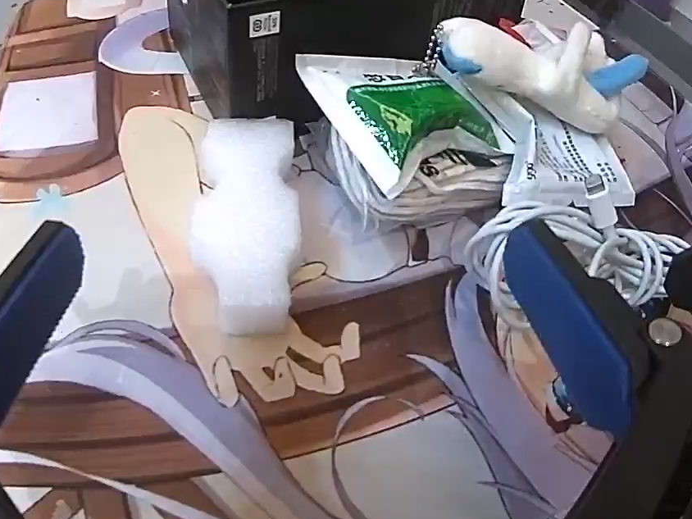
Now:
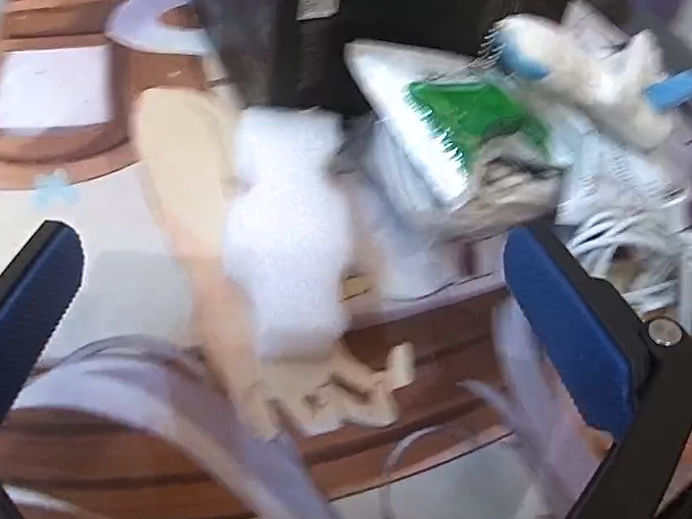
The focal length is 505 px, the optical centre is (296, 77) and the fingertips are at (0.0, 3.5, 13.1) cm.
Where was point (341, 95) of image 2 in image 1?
[299, 103]
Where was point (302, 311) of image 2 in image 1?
[258, 295]
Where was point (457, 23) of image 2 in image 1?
[407, 28]
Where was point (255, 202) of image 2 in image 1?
[215, 203]
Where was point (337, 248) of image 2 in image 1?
[289, 239]
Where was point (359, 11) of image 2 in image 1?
[305, 26]
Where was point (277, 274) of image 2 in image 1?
[236, 264]
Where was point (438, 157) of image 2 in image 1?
[378, 153]
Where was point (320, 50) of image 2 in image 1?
[272, 65]
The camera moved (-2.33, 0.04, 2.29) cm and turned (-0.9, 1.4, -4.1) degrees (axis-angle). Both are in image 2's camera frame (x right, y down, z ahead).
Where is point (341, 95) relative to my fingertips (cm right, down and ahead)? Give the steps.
Same point in image 1: (299, 103)
Lens distortion: small
Without the rotation = (299, 103) rotated by (0.9, -1.4, 4.1) degrees = (285, 95)
Shift in x = 285 - 341 = -56 px
Pixels from centre = 285 - 296 = -11 px
Depth = (focal length × move right - pixels from centre × move ahead) / shift = (505 × (-2.33) - (-11) × 2.29) / (-56) = (-1176.65 - (-25.19)) / (-56) = -1151.46 / (-56) = 20.6 cm
Right of the camera = (x - centre x) × depth / focal length = (341 - 296) × 20.6 / 505 = 1.8 cm
Down from the camera = (y - centre y) × depth / focal length = (95 - 77) × 20.6 / 505 = 0.7 cm
Offset = (right, down, depth) - fingertips = (1.8, 0.7, 20.6) - (0.0, 3.5, 13.1) = (1.8, -2.8, 7.5) cm
Between the fingers? no
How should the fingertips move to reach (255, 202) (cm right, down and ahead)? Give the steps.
Same point in image 1: (215, 203)
Lens distortion: small
Without the rotation = (215, 203) rotated by (0.9, -1.4, 4.1) degrees = (194, 189)
Shift in x = 194 - 255 = -61 px
Pixels from centre = 194 - 296 = -102 px
Depth = (focal length × move right - pixels from centre × move ahead) / shift = (505 × (-2.33) - (-102) × 2.29) / (-61) = (-1176.65 - (-233.58)) / (-61) = -943.07 / (-61) = 15.5 cm
Right of the camera = (x - centre x) × depth / focal length = (255 - 296) × 15.5 / 505 = -1.3 cm
Down from the camera = (y - centre y) × depth / focal length = (202 - 77) × 15.5 / 505 = 3.8 cm
Offset = (right, down, depth) - fingertips = (-1.3, 3.8, 15.5) - (0.0, 3.5, 13.1) = (-1.3, 0.3, 2.4) cm
Between the fingers? no
